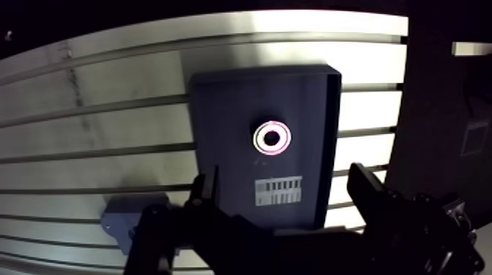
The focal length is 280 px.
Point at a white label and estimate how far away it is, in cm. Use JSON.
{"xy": [277, 191], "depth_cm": 29.8}
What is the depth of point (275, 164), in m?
0.28
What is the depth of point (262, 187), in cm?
29.4
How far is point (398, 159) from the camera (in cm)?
143.2
